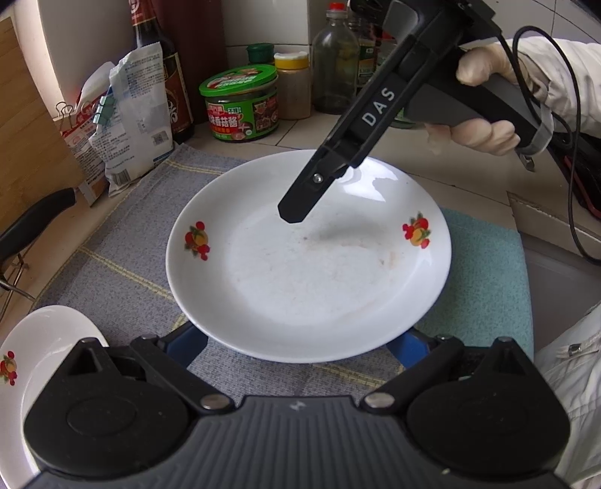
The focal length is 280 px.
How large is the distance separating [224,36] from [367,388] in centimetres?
48.6

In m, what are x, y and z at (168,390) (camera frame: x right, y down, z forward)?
(-0.037, 0.039, 0.066)

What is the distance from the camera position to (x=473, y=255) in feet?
0.696

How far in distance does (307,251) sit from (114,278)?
0.173 metres

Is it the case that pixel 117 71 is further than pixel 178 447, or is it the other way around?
pixel 117 71

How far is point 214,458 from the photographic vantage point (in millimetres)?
42

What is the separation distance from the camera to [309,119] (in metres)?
0.374

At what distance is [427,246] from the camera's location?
154mm

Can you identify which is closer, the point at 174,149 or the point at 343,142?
the point at 343,142

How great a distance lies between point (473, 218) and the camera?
236 mm

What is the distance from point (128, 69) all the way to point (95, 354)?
1.010 ft

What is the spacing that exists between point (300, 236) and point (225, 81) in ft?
0.813

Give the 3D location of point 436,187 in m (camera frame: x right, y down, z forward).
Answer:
(0.151, -0.071, 0.272)

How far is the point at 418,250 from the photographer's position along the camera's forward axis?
0.160 meters

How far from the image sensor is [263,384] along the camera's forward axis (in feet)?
0.519

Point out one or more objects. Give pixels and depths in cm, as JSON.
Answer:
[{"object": "teal cloth", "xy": [485, 263], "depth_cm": 20.6}, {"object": "grey cloth", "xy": [124, 241], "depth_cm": 23.6}]

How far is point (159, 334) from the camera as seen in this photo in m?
0.178

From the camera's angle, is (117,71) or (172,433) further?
(117,71)
